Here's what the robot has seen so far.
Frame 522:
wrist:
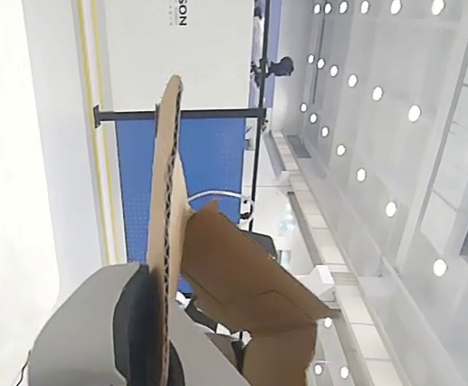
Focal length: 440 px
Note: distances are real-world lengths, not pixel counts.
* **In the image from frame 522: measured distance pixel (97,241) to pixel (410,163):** 4.81 m
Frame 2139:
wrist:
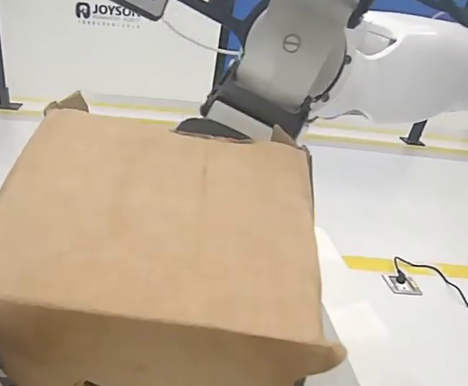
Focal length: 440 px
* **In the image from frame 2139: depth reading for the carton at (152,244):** 0.09 m
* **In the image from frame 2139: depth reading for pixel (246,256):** 0.10 m
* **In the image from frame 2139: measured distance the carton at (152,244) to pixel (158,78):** 3.17 m
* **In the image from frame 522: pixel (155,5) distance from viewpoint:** 2.99 m
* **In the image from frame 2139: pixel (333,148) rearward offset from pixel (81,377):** 3.10 m
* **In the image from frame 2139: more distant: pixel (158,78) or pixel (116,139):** pixel (158,78)
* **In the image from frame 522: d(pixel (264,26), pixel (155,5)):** 0.71 m
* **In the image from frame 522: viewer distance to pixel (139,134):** 3.25 m
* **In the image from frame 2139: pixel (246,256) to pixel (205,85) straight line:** 3.20 m
